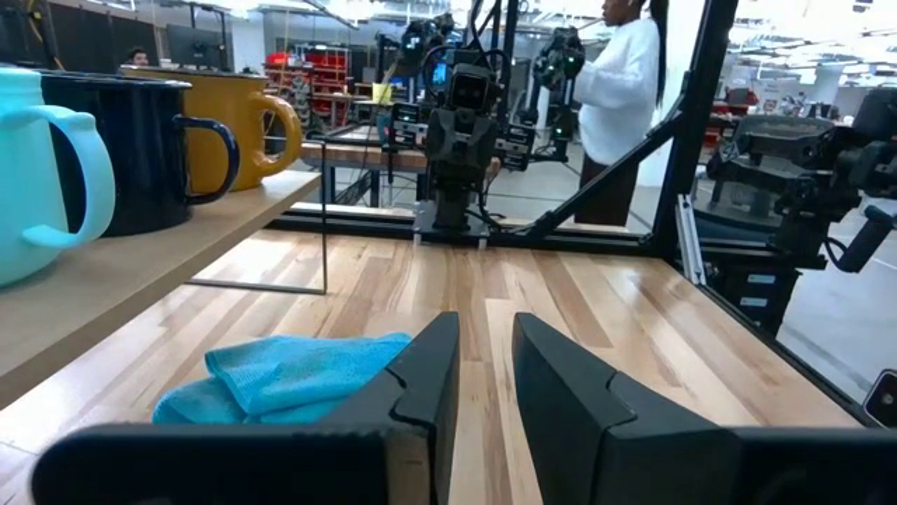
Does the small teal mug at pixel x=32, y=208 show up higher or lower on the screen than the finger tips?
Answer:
higher
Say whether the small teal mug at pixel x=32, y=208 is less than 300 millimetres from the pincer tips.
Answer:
yes
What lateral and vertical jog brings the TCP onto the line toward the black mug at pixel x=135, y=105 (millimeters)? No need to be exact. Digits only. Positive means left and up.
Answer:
(190, 49)
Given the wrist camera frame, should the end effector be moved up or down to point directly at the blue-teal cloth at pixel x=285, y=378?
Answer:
down
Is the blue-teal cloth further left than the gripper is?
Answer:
yes
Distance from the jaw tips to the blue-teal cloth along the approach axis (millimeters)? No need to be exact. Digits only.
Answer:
176
